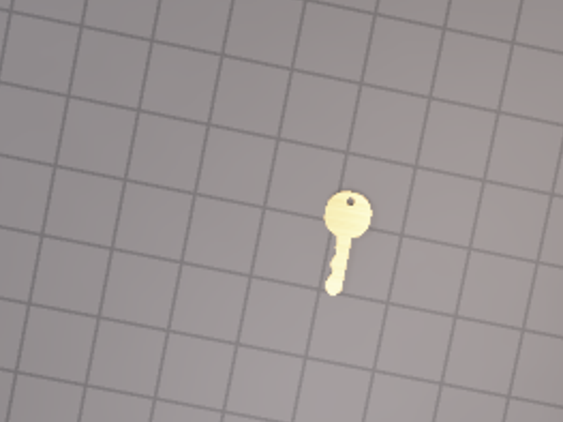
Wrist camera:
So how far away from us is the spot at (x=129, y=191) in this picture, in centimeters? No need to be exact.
About 46 cm from the camera.
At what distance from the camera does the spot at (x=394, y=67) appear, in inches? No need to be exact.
The depth is 18 in.
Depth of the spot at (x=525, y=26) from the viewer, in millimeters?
442 mm.
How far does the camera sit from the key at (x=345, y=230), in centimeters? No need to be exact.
Somewhere near 45 cm.
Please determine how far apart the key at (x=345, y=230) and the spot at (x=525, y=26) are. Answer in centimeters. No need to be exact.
Estimated: 13 cm.
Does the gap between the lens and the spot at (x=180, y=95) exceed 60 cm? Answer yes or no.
No
